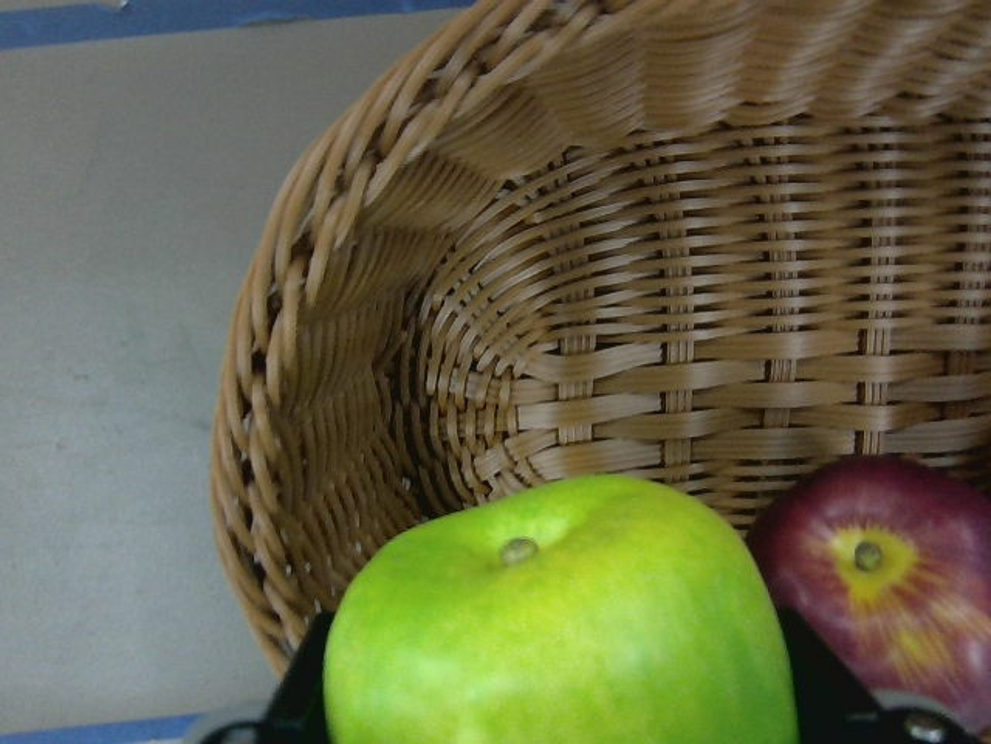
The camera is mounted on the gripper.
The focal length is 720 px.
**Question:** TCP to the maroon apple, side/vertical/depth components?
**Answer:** 88 millimetres right; 8 millimetres up; 32 millimetres forward.

